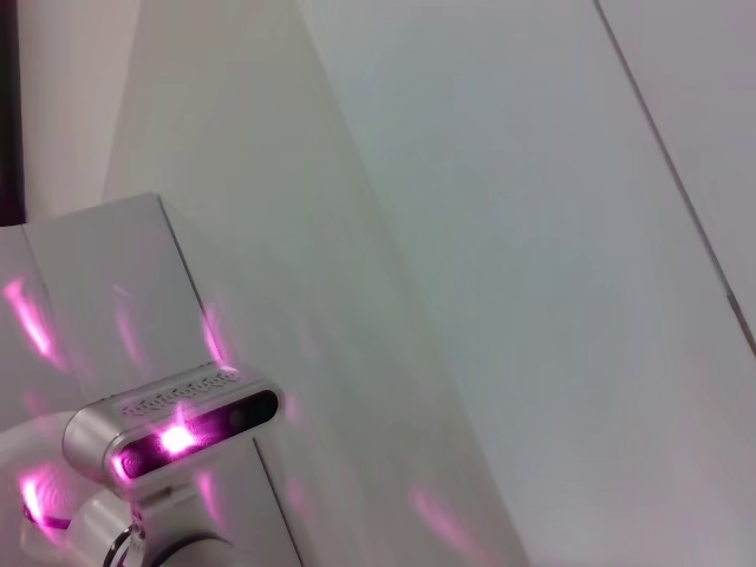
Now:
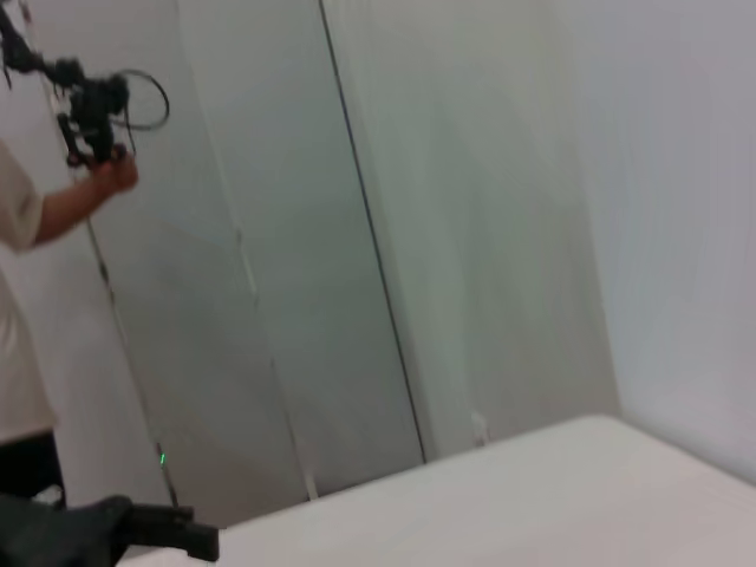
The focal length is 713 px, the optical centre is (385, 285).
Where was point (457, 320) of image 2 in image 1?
[367, 538]
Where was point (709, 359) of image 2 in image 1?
[580, 482]
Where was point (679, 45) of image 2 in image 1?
[479, 233]
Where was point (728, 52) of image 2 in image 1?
[512, 229]
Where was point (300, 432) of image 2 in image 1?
out of view
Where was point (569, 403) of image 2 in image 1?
out of view
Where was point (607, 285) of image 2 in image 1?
[485, 445]
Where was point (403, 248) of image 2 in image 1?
[301, 480]
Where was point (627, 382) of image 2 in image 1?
[527, 533]
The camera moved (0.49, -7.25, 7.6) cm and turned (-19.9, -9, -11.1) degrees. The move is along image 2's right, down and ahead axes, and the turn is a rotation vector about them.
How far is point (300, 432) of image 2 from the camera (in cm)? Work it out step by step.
Match in image 1: out of view, so can't triangulate
Depth ≈ 188.5 cm
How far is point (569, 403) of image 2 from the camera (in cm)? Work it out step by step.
Match in image 1: out of view, so can't triangulate
Depth ≈ 102.4 cm
